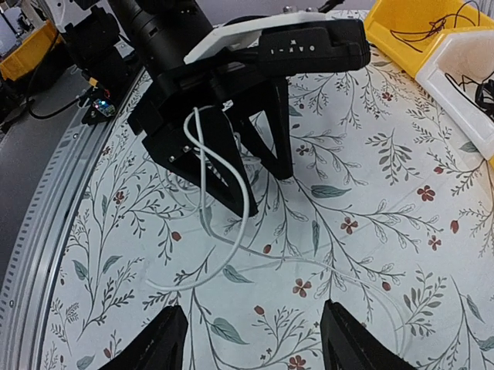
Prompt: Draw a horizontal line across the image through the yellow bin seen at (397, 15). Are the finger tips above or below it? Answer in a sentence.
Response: The finger tips appear below the yellow bin seen at (397, 15) in the image.

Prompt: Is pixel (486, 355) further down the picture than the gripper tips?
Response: Yes.

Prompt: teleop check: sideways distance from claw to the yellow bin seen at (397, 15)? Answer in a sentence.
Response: The TCP must translate sideways to align with the yellow bin seen at (397, 15), by 8.1 in to the right.

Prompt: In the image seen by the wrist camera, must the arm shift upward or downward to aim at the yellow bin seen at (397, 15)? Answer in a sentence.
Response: To aim directly at the yellow bin seen at (397, 15), the end effector must shift, in its own camera frame, up.

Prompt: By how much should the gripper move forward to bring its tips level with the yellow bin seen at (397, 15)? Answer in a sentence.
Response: The yellow bin seen at (397, 15) lies ahead of the gripper tips, along the gripper axis, by 11.1 in.

